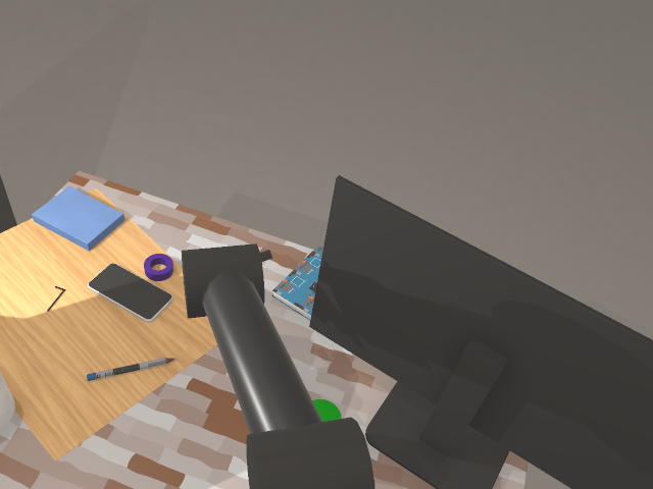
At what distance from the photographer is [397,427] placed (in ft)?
3.46

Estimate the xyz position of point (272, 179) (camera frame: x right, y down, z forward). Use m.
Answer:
(-0.210, -0.255, 2.468)

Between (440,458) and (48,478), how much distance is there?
1.992ft

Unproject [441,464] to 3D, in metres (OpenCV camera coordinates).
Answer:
(0.187, 0.359, 1.020)

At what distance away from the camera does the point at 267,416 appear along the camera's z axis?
51.2 cm

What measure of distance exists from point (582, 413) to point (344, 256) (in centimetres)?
38.7

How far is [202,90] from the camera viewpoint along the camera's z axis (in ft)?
9.23

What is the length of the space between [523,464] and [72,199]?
1.00 m

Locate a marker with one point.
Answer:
(129, 369)

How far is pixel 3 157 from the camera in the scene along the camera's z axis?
2.37 metres

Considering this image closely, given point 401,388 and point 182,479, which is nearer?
point 182,479

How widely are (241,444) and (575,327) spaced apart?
0.56 metres

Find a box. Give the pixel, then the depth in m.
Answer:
(79, 218), 1.266 m

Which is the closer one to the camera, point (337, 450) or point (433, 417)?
point (337, 450)

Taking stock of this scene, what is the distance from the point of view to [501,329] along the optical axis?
82.4 centimetres

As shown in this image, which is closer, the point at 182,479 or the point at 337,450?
the point at 337,450

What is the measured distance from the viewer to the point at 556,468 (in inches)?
36.61

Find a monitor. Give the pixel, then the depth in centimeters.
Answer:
(522, 328), 80.1 centimeters

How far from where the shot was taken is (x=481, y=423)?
96.9 cm

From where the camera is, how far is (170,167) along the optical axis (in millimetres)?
2442
